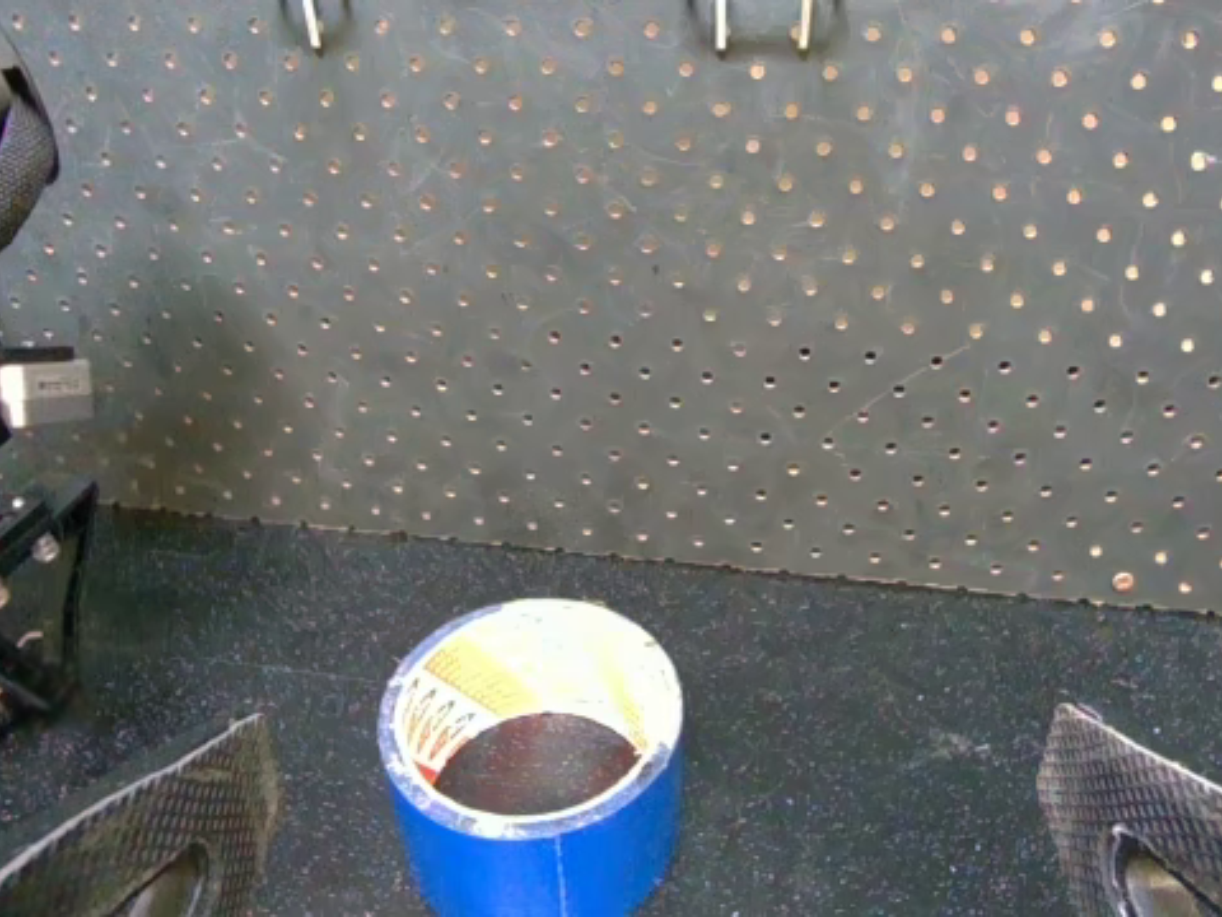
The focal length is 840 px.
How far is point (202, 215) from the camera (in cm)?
35.1
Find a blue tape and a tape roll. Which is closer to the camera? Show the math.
Blue tape: pixel (538, 867), depth: about 20.8 cm
Tape roll: pixel (530, 661), depth: about 27.8 cm
Comparison: 20.8 < 27.8
Closer: blue tape
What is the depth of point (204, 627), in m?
0.34
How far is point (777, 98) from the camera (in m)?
0.29
